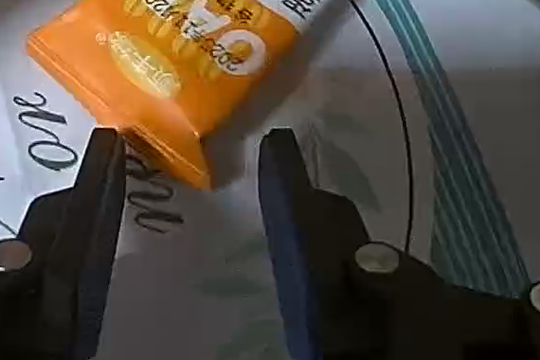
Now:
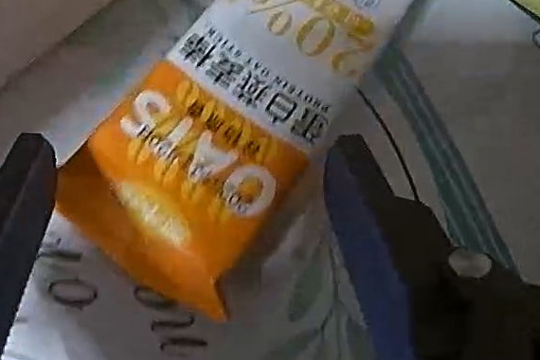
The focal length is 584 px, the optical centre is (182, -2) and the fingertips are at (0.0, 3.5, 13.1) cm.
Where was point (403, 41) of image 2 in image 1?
out of view
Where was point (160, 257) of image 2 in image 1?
[146, 109]
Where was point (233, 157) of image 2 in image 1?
[225, 21]
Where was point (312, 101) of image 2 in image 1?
out of view
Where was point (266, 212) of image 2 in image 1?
[256, 74]
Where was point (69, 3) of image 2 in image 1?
out of view
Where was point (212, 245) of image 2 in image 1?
[200, 101]
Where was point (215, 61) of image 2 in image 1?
out of view
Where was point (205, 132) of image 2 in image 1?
out of view
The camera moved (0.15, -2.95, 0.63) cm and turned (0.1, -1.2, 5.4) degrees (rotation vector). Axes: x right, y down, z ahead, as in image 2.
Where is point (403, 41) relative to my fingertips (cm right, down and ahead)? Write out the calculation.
Same point in image 1: out of view, so can't triangulate
Estimated depth ~ 15.7 cm
Right of the camera ~ 6.3 cm
Down from the camera ~ 1.2 cm
From the fingertips = (right, down, depth) - fingertips = (6.3, 1.2, 15.7) - (0.0, 3.5, 13.1) = (6.3, -2.3, 2.6) cm
Would the fingertips close on that exact spot? no
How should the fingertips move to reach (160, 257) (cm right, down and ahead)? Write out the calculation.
Same point in image 1: (146, 109)
Lens distortion: too large to triangulate
Estimated depth ~ 11.5 cm
Right of the camera ~ -0.5 cm
Down from the camera ~ 5.5 cm
From the fingertips = (right, down, depth) - fingertips = (-0.5, 5.5, 11.5) - (0.0, 3.5, 13.1) = (-0.5, 2.0, -1.6) cm
Would the fingertips close on that exact spot? maybe
